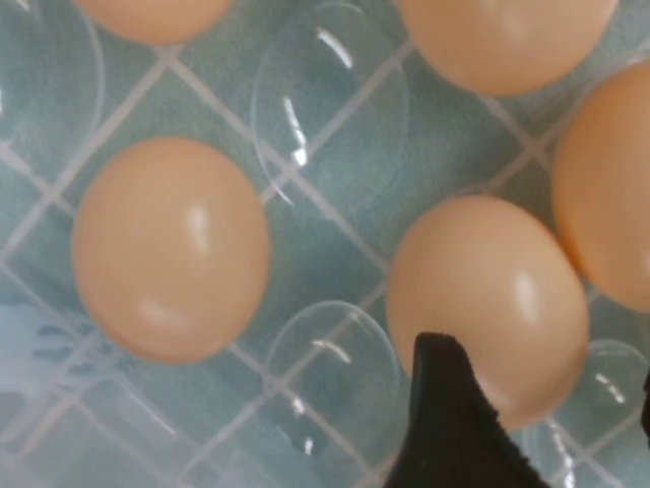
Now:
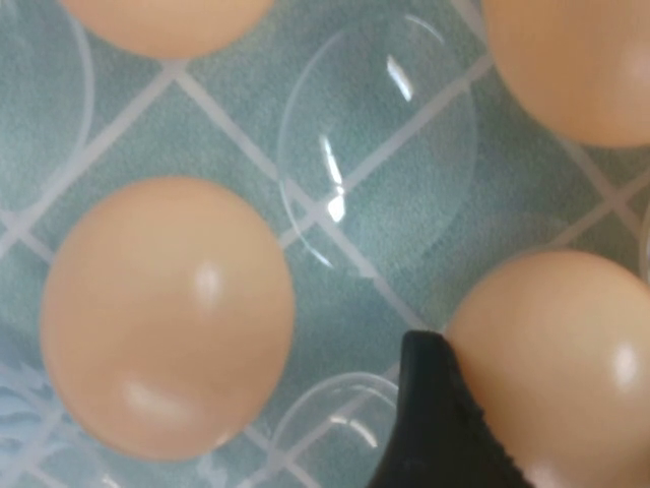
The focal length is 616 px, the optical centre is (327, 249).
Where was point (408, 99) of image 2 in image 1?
[356, 73]
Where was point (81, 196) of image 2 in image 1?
[100, 165]
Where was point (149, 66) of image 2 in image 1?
[148, 56]
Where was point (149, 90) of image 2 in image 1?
[149, 76]
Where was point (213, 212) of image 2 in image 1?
[197, 165]
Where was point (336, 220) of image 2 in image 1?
[306, 176]
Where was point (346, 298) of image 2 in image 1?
[319, 241]
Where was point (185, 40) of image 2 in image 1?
[168, 33]
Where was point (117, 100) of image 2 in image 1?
[124, 85]
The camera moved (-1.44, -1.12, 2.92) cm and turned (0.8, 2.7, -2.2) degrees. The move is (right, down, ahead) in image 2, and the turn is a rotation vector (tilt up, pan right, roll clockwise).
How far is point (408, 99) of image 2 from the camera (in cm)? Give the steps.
Same point in image 1: (356, 73)
Lens distortion: small
Corrected for the turn = (356, 73) rotated by (-0.8, -2.7, 2.2) degrees = (333, 83)
Parallax in x = 333 - 408 = -75 px
Pixels from centre = 333 - 327 = 6 px
Depth = (focal length * move right - pixels from centre * move ahead) / parallax = (616 * (-1.44) - 6 * 2.92) / (-75) = (-887.04 - 17.52) / (-75) = -904.56 / (-75) = 12.1 cm
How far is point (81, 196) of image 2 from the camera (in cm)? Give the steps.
Same point in image 1: (100, 165)
Lens distortion: small
Corrected for the turn = (100, 165) rotated by (-0.8, -2.7, 2.2) degrees = (70, 163)
Parallax in y = 163 - 196 = -33 px
Pixels from centre = 163 - 249 = -86 px
Depth = (focal length * move down - pixels from centre * move ahead) / parallax = (616 * (-1.12) - (-86) * 2.92) / (-33) = (-689.92 - (-251.12)) / (-33) = -438.8 / (-33) = 13.3 cm
